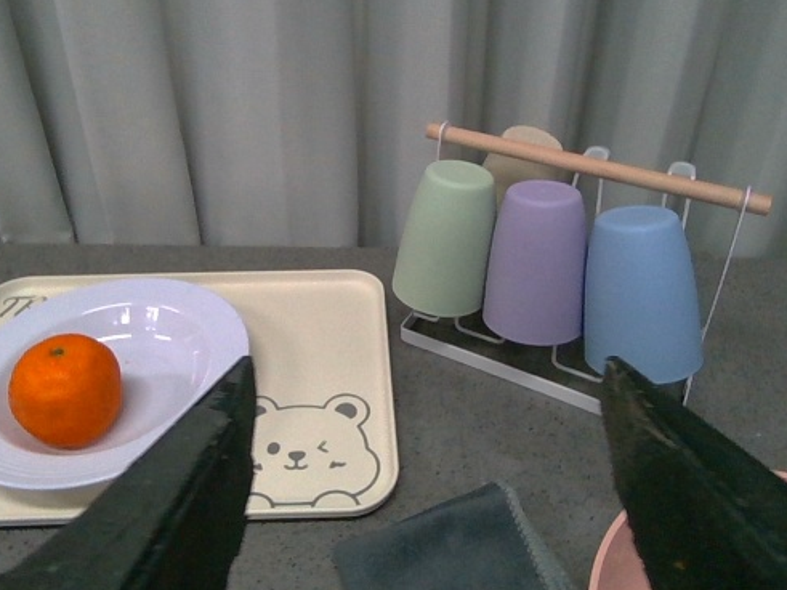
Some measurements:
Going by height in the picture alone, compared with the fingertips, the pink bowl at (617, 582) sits lower.
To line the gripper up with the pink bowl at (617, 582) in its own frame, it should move 11.1 centimetres to the right and 22.4 centimetres down.
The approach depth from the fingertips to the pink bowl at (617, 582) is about 9.9 centimetres.
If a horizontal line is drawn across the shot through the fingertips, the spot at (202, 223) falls above it.
